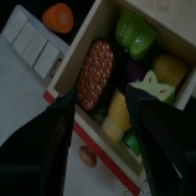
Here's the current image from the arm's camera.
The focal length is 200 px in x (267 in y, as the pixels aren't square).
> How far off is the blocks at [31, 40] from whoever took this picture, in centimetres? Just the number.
29.9
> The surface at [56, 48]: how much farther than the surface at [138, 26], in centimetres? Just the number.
8.6
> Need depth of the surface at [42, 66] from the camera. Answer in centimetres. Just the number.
28.4
